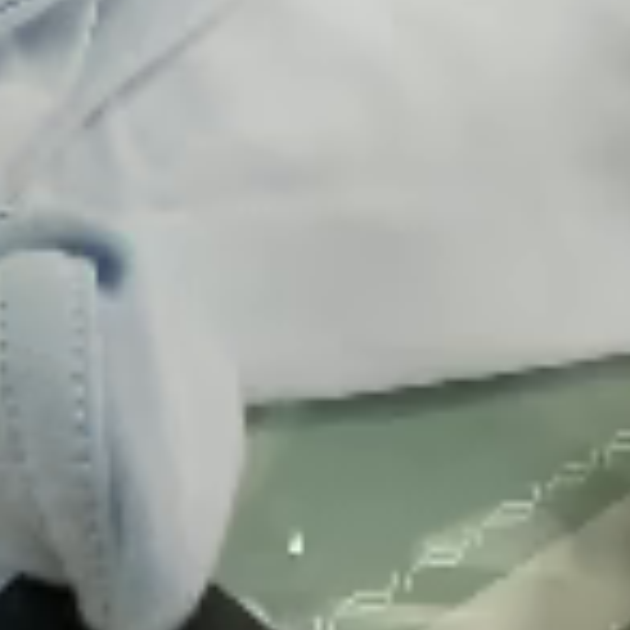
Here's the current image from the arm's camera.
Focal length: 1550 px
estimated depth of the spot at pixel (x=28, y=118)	32.4 cm.
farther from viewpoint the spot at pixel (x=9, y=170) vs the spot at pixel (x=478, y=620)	The spot at pixel (x=478, y=620).
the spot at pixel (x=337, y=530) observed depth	41.5 cm.
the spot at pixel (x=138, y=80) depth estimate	34.9 cm.
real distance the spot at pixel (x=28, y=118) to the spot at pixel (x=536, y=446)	22.1 cm.
